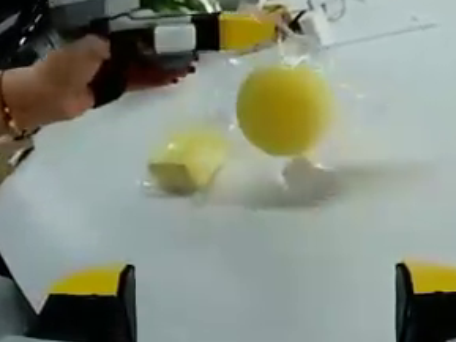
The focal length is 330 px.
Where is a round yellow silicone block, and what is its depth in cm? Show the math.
Location: (284, 103)
Opposite edges: (237, 110), (332, 110)
Size in the image = 332 − 237 = 95 px
Real size ≈ 8.0 cm
Distance from the camera = focal length × real size ÷ size in the image = 330 × 8.0 ÷ 95 = 27.8 cm
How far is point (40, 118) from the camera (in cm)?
24.0
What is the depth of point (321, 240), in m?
0.24
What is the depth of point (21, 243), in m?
0.49
